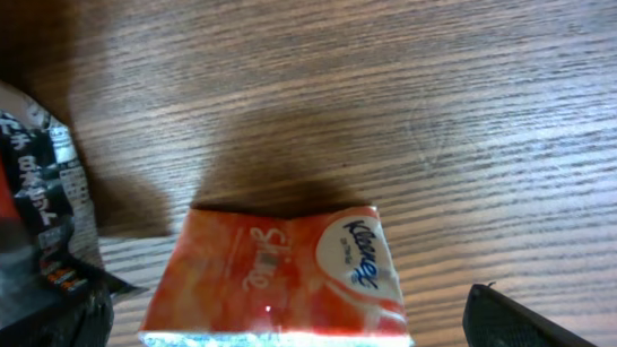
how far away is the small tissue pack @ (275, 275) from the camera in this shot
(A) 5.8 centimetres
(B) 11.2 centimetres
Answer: B
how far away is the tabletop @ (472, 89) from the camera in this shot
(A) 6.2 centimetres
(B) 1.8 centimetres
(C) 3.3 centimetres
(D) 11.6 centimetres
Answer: D
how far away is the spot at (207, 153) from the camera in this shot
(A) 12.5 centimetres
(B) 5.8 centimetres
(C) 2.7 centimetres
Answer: A
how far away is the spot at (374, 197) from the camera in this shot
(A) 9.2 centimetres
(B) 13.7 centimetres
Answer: B
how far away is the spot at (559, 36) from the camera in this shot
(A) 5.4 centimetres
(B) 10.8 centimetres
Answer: B
